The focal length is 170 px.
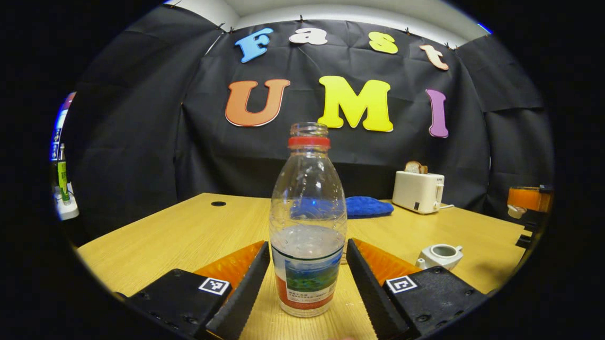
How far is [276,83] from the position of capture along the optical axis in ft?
2.184

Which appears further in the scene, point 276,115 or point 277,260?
point 276,115

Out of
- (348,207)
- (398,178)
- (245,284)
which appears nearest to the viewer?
(245,284)

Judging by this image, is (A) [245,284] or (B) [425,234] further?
(B) [425,234]

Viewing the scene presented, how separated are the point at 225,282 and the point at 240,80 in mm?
860

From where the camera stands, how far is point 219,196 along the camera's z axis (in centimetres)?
61.3

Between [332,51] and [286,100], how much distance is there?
1.324ft

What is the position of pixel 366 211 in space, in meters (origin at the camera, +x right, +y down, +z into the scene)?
(0.185, 0.136, 0.449)

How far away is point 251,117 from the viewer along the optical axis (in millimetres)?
663

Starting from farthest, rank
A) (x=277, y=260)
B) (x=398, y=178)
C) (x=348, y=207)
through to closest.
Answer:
1. (x=398, y=178)
2. (x=348, y=207)
3. (x=277, y=260)

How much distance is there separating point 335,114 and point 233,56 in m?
0.691

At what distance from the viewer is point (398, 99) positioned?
25.24 inches

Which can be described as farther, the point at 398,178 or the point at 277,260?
the point at 398,178

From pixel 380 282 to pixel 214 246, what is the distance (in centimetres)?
28.7

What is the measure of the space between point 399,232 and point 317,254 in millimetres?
342

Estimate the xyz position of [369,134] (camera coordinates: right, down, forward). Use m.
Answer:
(0.276, -0.170, 0.649)

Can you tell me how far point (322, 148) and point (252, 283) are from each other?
119 mm

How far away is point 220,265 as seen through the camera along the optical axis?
0.305 feet

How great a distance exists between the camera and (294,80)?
0.667 meters

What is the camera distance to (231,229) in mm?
340

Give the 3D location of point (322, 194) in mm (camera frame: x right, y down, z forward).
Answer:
(13, 18, 108)

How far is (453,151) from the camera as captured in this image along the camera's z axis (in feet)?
2.065

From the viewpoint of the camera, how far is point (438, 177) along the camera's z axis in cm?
42.7
